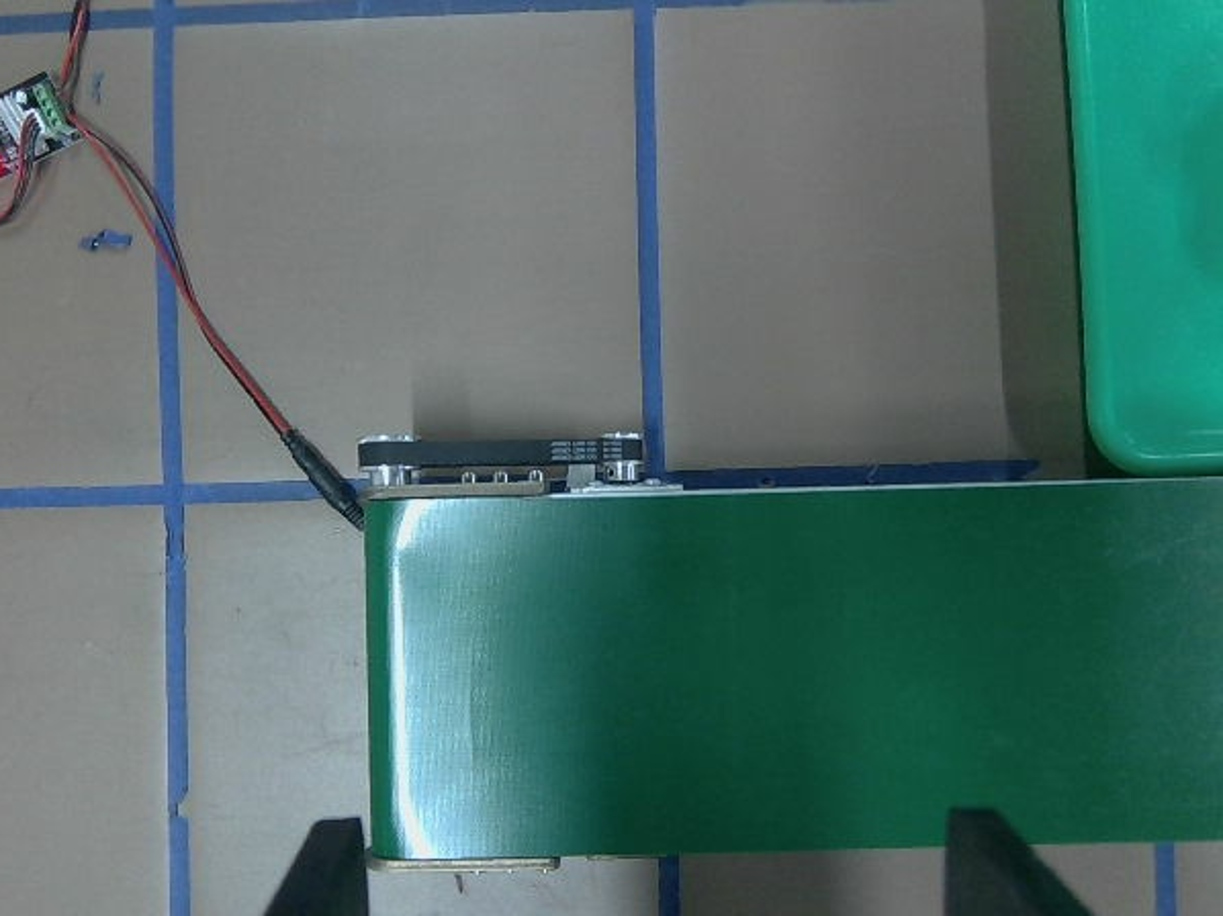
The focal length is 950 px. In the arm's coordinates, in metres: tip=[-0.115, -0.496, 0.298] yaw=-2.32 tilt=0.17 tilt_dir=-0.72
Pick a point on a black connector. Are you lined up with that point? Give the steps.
Black connector: at (311, 461)
Where the gripper would land: (614, 664)
Offset right in the picture ≈ -0.144 m
Offset up in the picture ≈ 0.094 m
Picture right, in the arm's axes = (cos(yaw), sin(yaw)) = (cos(-2.32), sin(-2.32)) = (-0.681, -0.732)
Picture up, in the arm's axes = (-sin(yaw), cos(yaw)) = (0.732, -0.681)
Move = offset right * picture right + offset up * picture up = -0.144 * (-0.681, -0.732) + 0.094 * (0.732, -0.681) = (0.167, 0.041) m
Target = tip + move = (-0.115, -0.496) + (0.167, 0.041) = (0.052, -0.455) m
Length of the move = sqrt(0.167^2 + 0.041^2) = 0.172 m
Lined up (within 0.02 m)? 0.172 >= 0.02, so no
